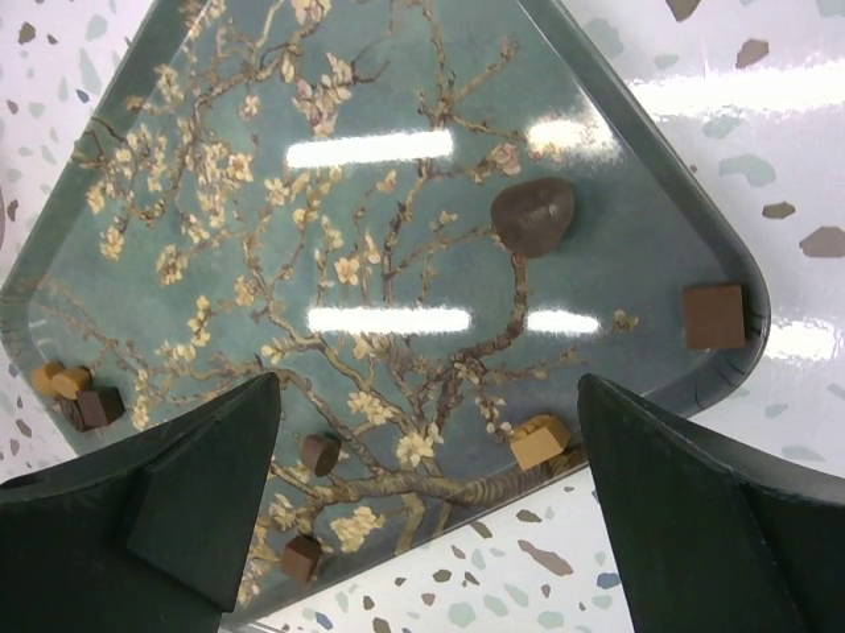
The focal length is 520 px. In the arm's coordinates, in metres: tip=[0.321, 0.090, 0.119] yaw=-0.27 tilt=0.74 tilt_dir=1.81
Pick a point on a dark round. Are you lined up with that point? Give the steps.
Dark round: pixel (532, 214)
Spot straight below the gripper: (520, 314)
Offset right in the image ≈ 0.010 m
Offset up in the image ≈ 0.046 m
Image right, in the arm's axes = (cos(yaw), sin(yaw)) = (cos(-0.27), sin(-0.27)) = (0.964, -0.267)
Image up, in the arm's axes = (-sin(yaw), cos(yaw)) = (0.267, 0.964)
Move = offset right × image right + offset up × image up = 0.010 × (0.964, -0.267) + 0.046 × (0.267, 0.964) = (0.022, 0.042) m
Target = tip + move = (0.321, 0.090) + (0.022, 0.042) = (0.343, 0.132) m
Distance to move = √(0.022² + 0.042²) = 0.047 m
Lined up (within 0.02 m)? 0.047 ≥ 0.02, so no
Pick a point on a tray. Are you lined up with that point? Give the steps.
Tray: pixel (268, 205)
Spot straight below the gripper: (520, 314)
Offset right in the image ≈ -0.139 m
Offset up in the image ≈ 0.049 m
Image right, in the arm's axes = (cos(yaw), sin(yaw)) = (cos(-0.27), sin(-0.27)) = (0.964, -0.267)
Image up, in the arm's axes = (-sin(yaw), cos(yaw)) = (0.267, 0.964)
Move = offset right × image right + offset up × image up = -0.139 × (0.964, -0.267) + 0.049 × (0.267, 0.964) = (-0.121, 0.084) m
Target = tip + move = (0.321, 0.090) + (-0.121, 0.084) = (0.200, 0.174) m
Distance to move = √((-0.121)² + 0.084²) = 0.147 m
Lined up (within 0.02 m)? 0.147 ≥ 0.02, so no
